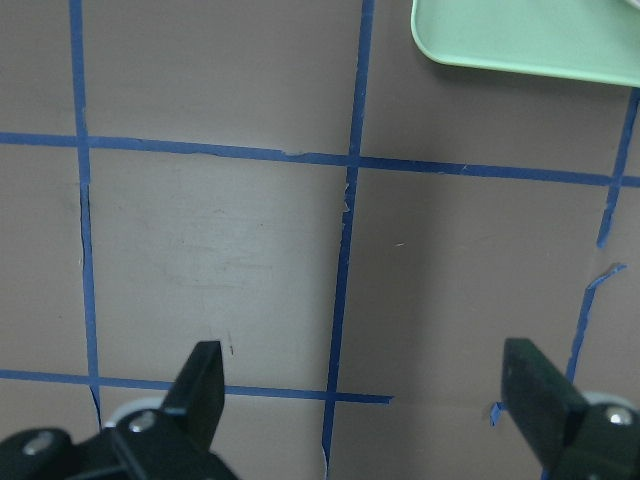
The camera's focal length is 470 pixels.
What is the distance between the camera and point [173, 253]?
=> 43.4 centimetres
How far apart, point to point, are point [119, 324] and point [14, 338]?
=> 10.6 centimetres
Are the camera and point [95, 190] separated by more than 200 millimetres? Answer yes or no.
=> Yes
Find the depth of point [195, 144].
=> 41.0 centimetres
